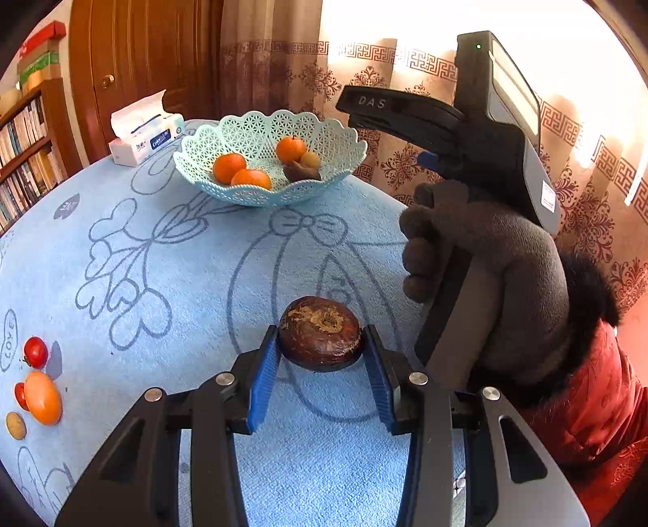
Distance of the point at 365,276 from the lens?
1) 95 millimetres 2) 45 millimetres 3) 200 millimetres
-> 3)
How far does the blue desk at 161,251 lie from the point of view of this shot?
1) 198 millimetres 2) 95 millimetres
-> 1)
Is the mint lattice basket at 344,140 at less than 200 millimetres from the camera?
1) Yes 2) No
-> 2)
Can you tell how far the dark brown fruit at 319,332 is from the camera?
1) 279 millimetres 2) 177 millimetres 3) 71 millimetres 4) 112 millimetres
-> 4)
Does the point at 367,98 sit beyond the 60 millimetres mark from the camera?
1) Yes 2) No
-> 1)
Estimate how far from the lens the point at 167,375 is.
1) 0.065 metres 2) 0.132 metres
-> 2)
